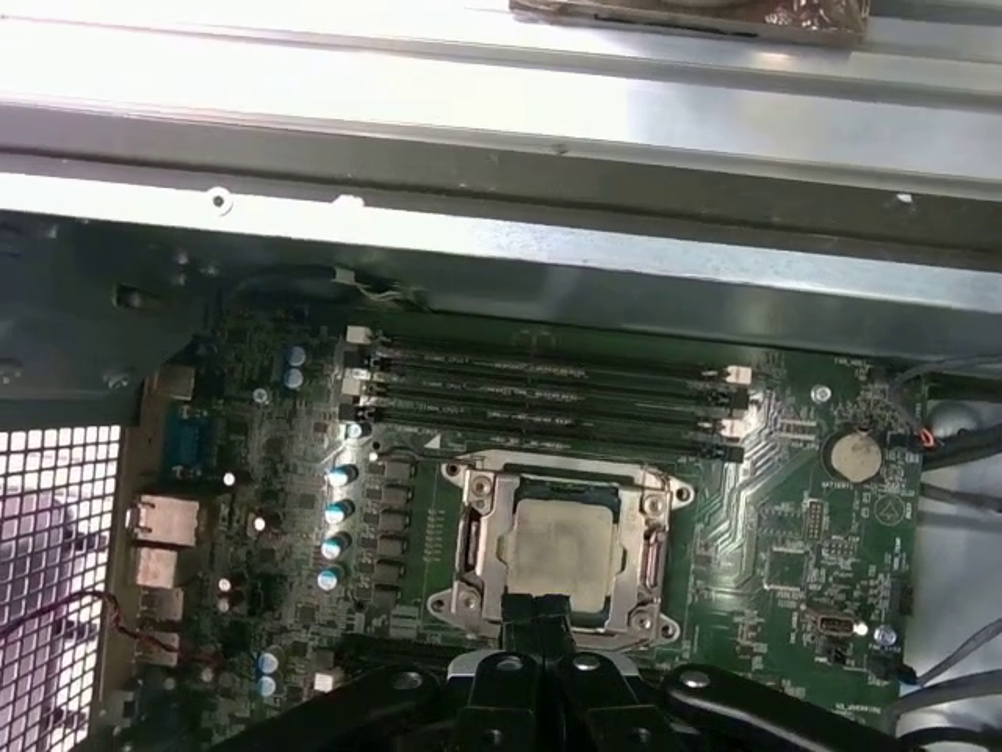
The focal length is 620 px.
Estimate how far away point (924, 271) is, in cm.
10.5
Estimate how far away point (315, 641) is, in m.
0.25
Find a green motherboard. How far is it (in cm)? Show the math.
Position in the image: (332, 422)
Edge pixels: (199, 526), (916, 504)
Apparent size = √((916 − 199)² + (526 − 504)²) = 717 px
Actual size ≈ 28.5 cm
Distance from the camera = focal length × actual size / apparent size = 620 × 28.5 / 717 = 24.6 cm
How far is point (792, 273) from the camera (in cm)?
10.5
